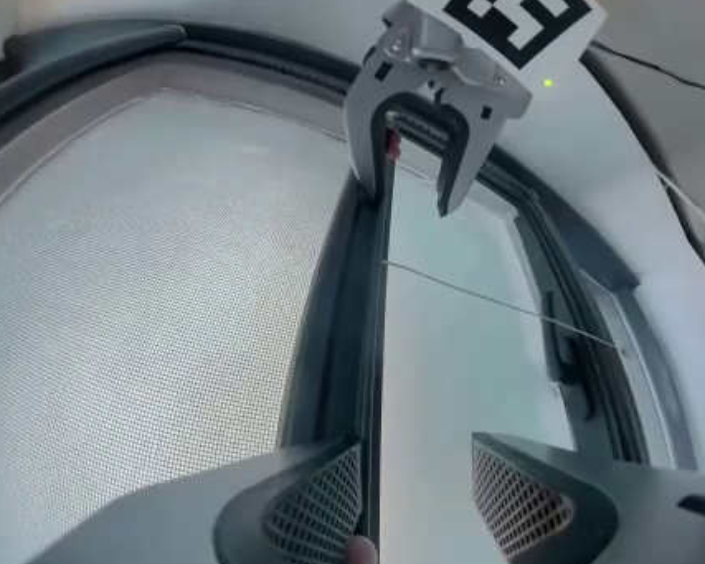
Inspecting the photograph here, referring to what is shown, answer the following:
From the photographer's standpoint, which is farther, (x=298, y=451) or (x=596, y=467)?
(x=298, y=451)

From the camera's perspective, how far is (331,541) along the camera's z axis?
0.06 m

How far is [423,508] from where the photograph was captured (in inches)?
5.15

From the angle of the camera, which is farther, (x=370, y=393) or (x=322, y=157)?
(x=322, y=157)

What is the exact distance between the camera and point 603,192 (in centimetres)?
43.6

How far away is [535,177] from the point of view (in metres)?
0.47

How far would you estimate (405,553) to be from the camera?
4.25 inches

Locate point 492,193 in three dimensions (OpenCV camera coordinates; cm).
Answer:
(27.8, -19.4, 45.5)

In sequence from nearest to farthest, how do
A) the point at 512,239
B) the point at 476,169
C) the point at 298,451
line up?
the point at 298,451 < the point at 476,169 < the point at 512,239

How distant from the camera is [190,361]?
0.526 feet

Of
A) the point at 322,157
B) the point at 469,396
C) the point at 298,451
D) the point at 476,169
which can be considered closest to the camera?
the point at 298,451

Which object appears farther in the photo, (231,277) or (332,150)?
(332,150)

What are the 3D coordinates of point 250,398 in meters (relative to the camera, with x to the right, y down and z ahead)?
(-0.072, 0.075, 0.157)

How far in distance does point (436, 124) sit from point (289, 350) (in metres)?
0.45

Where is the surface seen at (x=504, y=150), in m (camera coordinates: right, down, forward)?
(0.310, -0.301, 0.455)

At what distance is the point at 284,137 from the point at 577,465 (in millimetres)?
473

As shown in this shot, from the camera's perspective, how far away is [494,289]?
1.064ft

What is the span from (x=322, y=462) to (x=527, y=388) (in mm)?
280

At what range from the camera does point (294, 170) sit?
0.33 meters

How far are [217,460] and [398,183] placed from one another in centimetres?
42.2

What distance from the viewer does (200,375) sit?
0.514ft

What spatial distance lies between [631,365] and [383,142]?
3.031ft

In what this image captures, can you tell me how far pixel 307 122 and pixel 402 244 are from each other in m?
0.30
